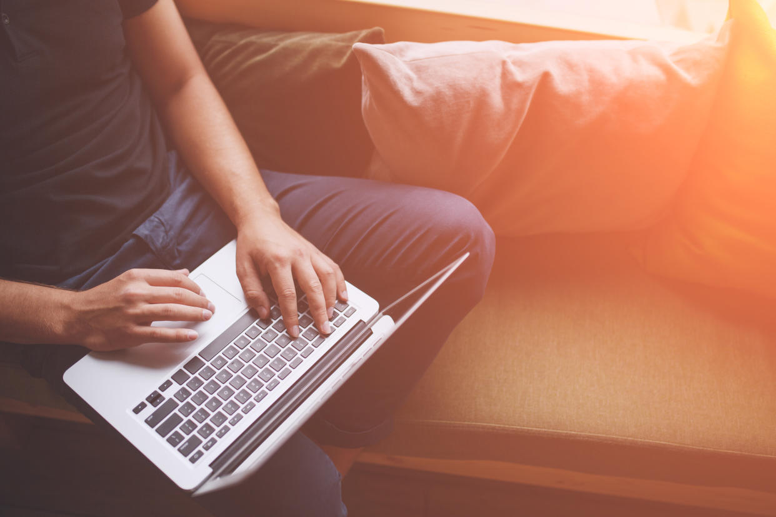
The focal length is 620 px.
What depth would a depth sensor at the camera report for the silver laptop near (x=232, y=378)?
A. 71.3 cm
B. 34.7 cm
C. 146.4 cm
A
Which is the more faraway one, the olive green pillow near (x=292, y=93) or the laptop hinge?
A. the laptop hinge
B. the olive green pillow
B
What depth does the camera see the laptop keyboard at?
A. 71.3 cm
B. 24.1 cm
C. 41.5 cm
A
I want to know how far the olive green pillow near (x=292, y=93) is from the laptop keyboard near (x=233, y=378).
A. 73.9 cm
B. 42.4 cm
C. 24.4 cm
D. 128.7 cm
B
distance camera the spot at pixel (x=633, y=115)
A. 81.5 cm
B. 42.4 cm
A
